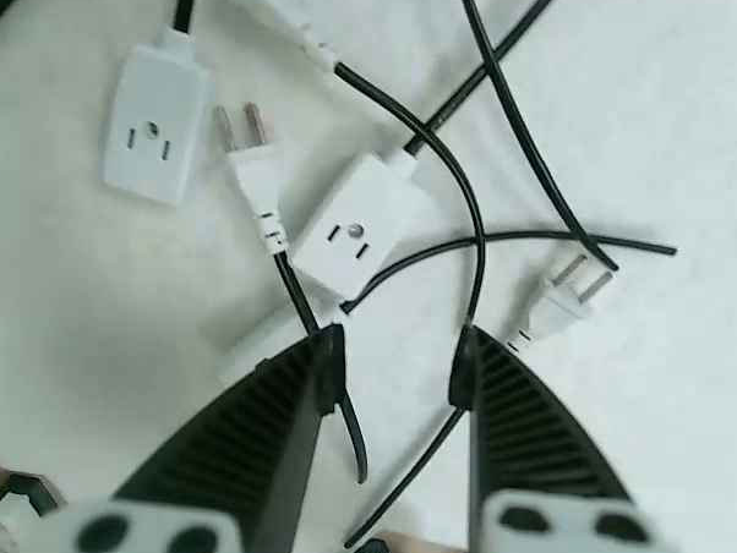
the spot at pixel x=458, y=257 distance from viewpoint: 214 millimeters
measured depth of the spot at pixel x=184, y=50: 178 millimeters
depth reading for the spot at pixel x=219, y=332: 230 millimeters
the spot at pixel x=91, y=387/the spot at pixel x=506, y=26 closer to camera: the spot at pixel x=506, y=26
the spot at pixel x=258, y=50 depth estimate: 190 millimeters
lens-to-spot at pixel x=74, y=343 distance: 234 millimeters
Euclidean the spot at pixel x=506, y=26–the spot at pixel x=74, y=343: 207 millimeters
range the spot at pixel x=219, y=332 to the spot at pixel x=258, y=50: 110 millimeters
